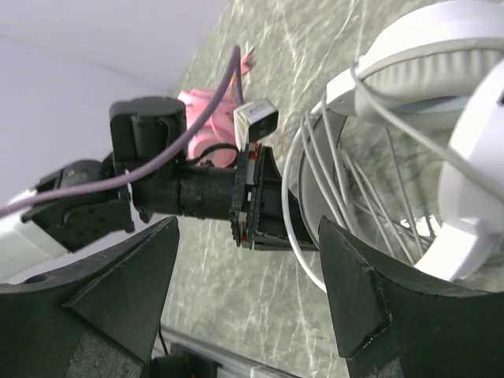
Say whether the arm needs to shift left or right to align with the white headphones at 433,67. right
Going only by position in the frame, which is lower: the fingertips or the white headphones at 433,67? the fingertips
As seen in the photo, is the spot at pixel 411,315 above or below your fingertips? below
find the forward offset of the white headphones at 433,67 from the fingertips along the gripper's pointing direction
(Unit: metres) 0.07 metres
